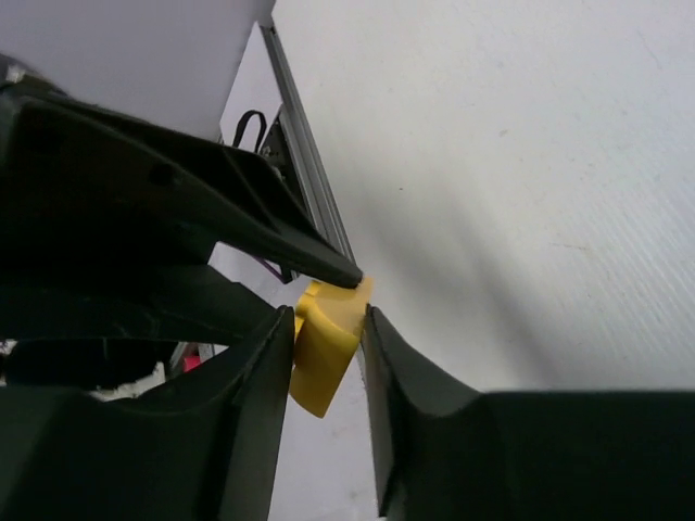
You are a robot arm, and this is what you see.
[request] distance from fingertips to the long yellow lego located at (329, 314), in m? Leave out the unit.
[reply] 0.011
